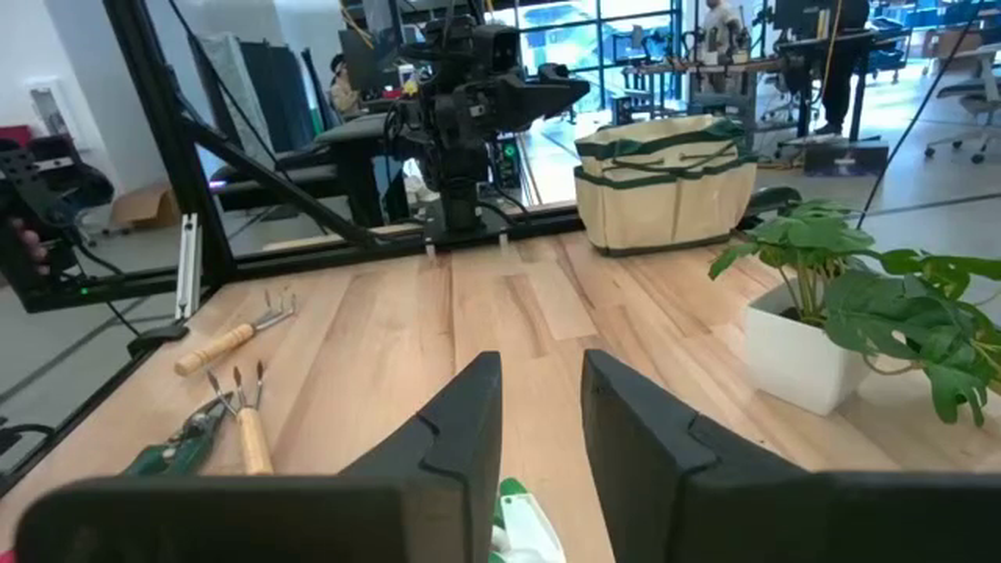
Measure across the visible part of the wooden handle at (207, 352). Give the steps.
Real size ≈ 9.1 cm
Edges: (176, 371), (251, 327)
Size in pixels = √((251 − 176)² + (371 − 327)²) = 87 px
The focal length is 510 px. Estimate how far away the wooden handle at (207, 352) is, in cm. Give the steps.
Distance from the camera = focal length × real size / size in pixels = 510 × 9.1 / 87 = 53.3 cm
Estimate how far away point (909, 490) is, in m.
0.04
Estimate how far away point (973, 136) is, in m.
3.91
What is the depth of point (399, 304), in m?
0.59
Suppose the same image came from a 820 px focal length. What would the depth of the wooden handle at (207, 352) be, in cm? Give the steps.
Distance from the camera = focal length × real size / size in pixels = 820 × 9.1 / 87 = 85.8 cm
